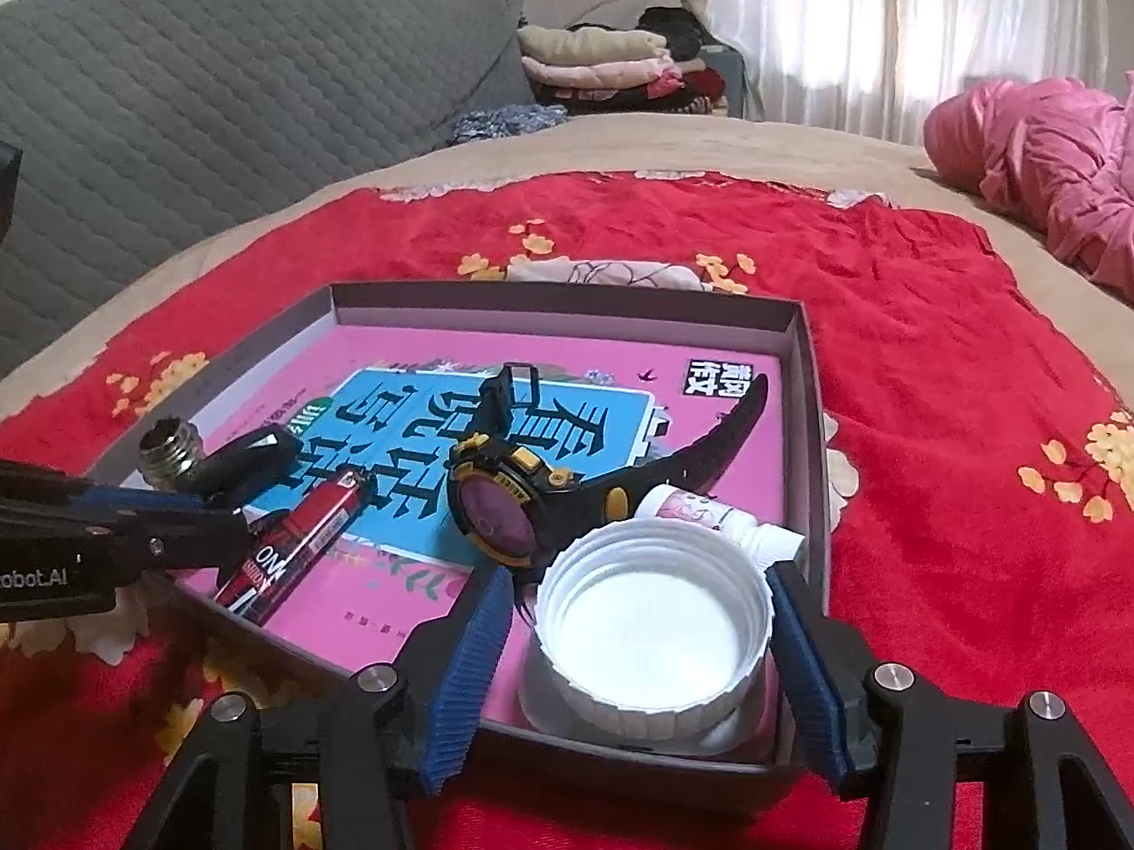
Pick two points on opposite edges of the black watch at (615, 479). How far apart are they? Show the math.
True span ≈ 8.5 cm
Edge pixels: (448, 473), (714, 484)
Span in pixels = √((714 - 448)² + (484 - 473)²) = 266 px
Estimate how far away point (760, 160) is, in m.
0.83
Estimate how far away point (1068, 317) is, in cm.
37.0
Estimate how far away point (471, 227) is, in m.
0.46
